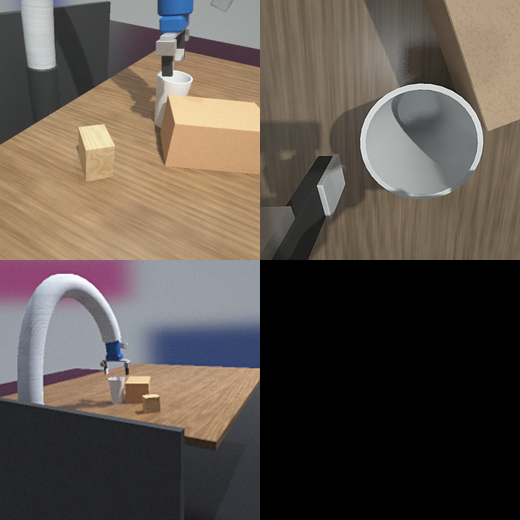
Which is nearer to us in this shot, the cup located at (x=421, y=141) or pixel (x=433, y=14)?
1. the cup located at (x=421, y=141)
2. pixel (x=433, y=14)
2. pixel (x=433, y=14)
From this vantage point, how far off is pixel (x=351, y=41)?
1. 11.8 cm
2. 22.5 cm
2. 22.5 cm
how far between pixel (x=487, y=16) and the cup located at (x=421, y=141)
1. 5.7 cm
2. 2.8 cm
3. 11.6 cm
3. 11.6 cm
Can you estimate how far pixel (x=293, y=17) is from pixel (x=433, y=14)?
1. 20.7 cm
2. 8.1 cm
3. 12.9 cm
3. 12.9 cm
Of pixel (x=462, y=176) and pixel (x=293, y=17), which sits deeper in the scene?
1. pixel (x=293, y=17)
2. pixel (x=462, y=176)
1. pixel (x=293, y=17)
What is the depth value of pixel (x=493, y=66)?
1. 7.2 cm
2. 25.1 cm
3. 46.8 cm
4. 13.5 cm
4. 13.5 cm
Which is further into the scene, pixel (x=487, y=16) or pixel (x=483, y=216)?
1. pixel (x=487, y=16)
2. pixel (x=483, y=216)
2. pixel (x=483, y=216)
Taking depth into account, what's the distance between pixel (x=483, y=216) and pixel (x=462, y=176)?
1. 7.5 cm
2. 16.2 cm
2. 16.2 cm
